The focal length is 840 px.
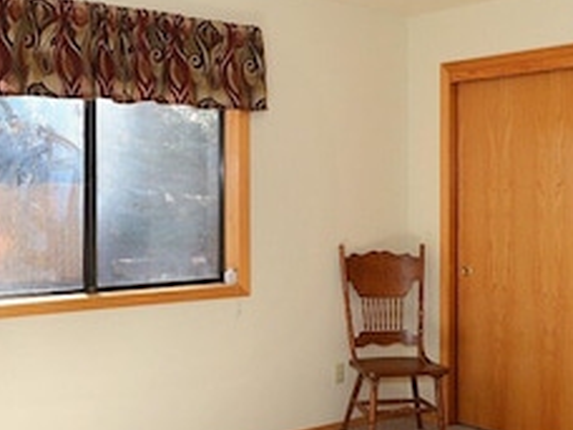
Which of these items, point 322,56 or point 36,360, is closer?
point 36,360

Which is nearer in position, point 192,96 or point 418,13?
point 192,96

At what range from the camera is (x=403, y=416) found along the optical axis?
4.50m

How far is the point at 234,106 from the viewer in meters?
4.21

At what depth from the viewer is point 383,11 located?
4919 millimetres

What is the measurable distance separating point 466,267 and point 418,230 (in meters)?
0.37

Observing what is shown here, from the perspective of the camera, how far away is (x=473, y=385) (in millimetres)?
4856

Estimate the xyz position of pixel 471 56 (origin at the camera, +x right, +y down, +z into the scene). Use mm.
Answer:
(1027, -879, 4709)

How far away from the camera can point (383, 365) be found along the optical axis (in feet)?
14.4

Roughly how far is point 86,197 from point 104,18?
0.82 metres

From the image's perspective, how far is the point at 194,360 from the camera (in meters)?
4.20

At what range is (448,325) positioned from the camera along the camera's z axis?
16.1ft

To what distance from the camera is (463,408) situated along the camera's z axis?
194 inches

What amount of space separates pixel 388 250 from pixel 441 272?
1.10 ft

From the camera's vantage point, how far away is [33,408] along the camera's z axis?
367 centimetres

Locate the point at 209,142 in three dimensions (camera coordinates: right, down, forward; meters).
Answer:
(-0.40, -0.38, 4.36)

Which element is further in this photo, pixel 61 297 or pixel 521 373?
pixel 521 373

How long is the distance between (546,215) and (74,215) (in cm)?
241

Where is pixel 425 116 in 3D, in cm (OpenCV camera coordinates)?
(82, -58, 498)

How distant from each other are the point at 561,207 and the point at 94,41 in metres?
2.47

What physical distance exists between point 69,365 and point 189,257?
84 cm
